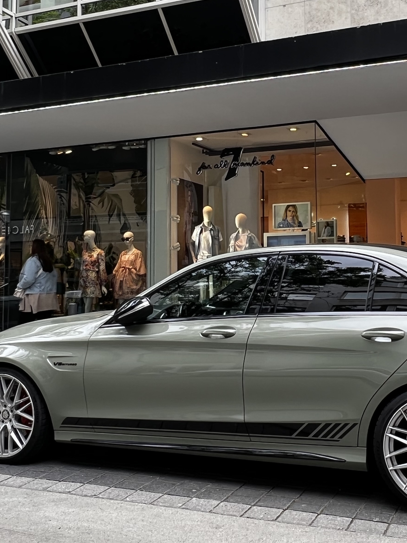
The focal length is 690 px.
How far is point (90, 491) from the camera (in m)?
4.613
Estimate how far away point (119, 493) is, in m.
4.535
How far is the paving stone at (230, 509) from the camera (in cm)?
419.1
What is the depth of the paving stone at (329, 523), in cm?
394.1
